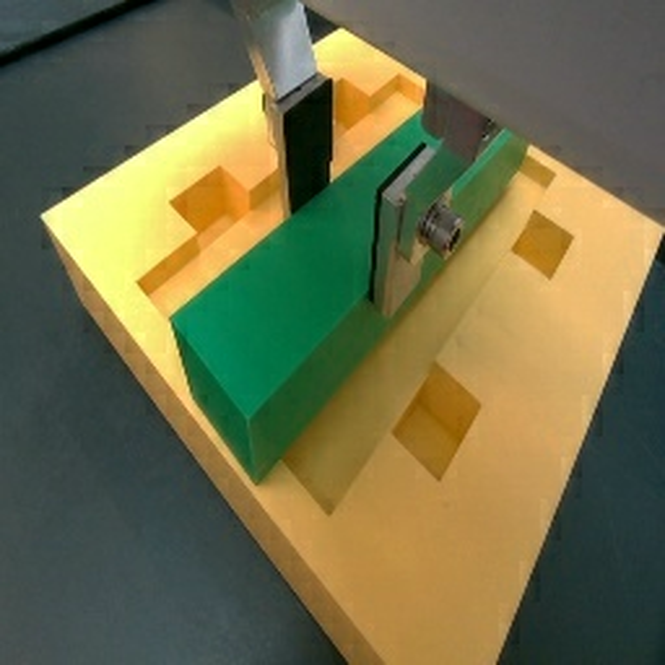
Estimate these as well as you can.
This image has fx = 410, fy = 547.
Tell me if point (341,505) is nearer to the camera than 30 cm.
yep
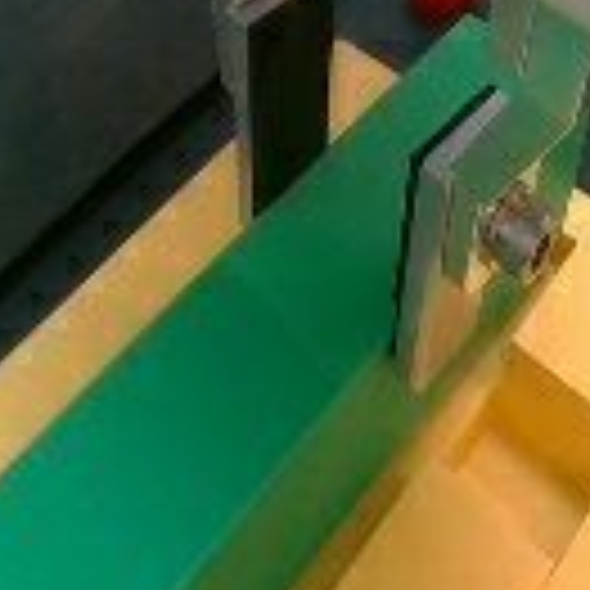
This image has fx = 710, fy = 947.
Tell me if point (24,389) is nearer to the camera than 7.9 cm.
nope
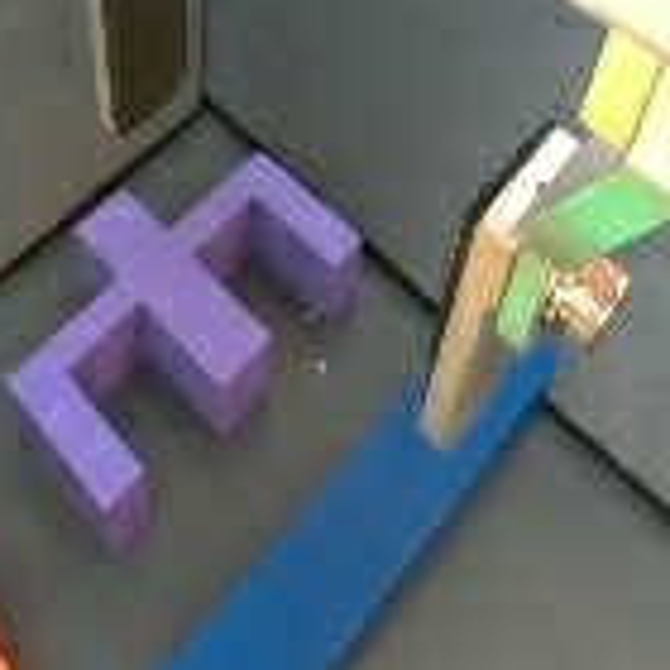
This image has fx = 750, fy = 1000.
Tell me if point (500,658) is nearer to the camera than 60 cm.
yep
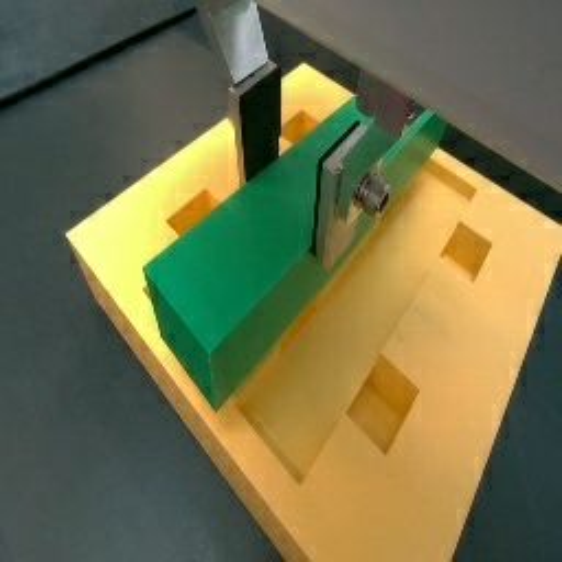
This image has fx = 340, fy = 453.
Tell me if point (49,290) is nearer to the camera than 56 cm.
yep
